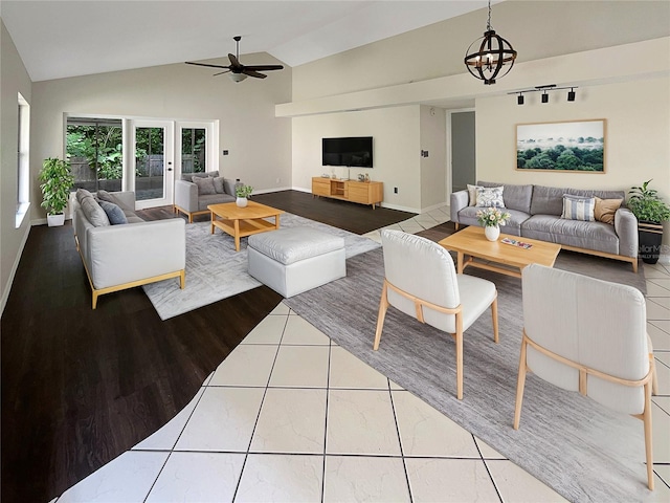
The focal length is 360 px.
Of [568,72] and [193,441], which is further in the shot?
[568,72]

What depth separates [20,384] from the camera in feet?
7.00

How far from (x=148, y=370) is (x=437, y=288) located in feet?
6.26

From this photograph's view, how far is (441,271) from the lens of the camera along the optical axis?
6.64 feet

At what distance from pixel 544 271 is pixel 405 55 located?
6937 mm

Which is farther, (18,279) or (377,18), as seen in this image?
(377,18)

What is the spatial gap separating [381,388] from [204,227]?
4.82 m

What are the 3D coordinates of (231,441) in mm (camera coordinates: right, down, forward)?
(-506, 932, 1744)

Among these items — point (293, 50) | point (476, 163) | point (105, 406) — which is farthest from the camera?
point (293, 50)

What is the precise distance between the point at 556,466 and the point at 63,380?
273 centimetres

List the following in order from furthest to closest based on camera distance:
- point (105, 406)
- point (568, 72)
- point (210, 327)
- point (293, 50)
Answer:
point (293, 50)
point (568, 72)
point (210, 327)
point (105, 406)

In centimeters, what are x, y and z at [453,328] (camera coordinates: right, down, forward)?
(70, 45, 210)

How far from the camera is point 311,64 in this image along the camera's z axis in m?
9.57

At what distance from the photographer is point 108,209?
3721 mm

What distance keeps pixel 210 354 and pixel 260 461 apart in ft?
3.41

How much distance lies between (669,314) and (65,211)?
29.1 ft

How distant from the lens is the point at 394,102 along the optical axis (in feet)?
23.0

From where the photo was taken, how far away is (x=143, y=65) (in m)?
6.70

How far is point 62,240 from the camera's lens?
5.44m

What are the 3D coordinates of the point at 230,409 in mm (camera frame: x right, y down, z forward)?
(-576, 871, 1966)

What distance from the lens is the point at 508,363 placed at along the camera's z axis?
2.36m

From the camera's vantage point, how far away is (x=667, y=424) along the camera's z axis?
1.81 m
